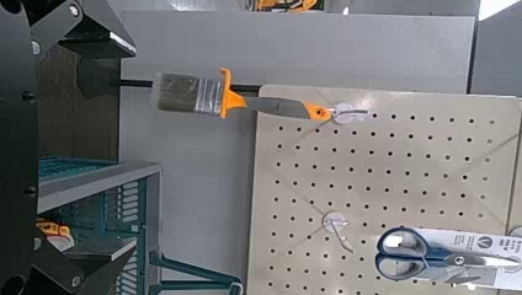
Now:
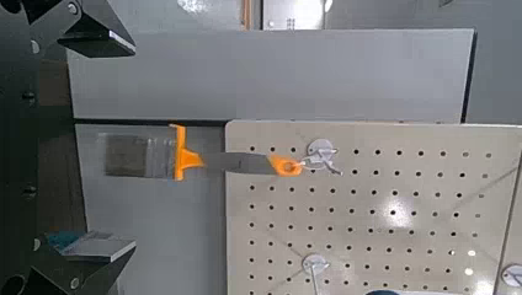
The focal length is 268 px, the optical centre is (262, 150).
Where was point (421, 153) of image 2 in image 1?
[432, 118]
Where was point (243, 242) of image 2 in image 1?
[268, 199]
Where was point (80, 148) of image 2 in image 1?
[122, 110]
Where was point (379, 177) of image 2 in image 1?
[395, 140]
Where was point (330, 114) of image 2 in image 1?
[351, 85]
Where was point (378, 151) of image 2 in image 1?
[394, 116]
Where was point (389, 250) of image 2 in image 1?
[404, 209]
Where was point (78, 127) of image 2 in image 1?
[122, 88]
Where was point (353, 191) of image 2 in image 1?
[371, 151]
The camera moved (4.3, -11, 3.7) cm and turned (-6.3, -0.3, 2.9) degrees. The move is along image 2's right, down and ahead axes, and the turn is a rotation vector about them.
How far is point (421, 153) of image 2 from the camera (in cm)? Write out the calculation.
Match in image 1: (432, 118)
Lens distortion: small
Corrected for the turn = (432, 118) rotated by (6.3, 0.3, -2.9) degrees = (435, 79)
Parallax in y = 79 - 153 = -74 px
Pixels from centre = 79 - 150 = -71 px
Depth = (focal length * move down - pixels from centre * move ahead) / parallax = (268 * (-11) - (-71) * 3.7) / (-74) = (-2948 - (-262.7)) / (-74) = -2685.3 / (-74) = 36.3 cm
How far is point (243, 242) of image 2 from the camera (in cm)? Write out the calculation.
Match in image 1: (268, 199)
Lens distortion: small
Corrected for the turn = (268, 199) rotated by (6.3, 0.3, -2.9) degrees = (271, 169)
Parallax in y = 169 - 242 = -73 px
Pixels from centre = 169 - 150 = 19 px
Depth = (focal length * move down - pixels from centre * move ahead) / parallax = (268 * (-11) - 19 * 3.7) / (-73) = (-2948 - 70.3) / (-73) = -3018.3 / (-73) = 41.3 cm
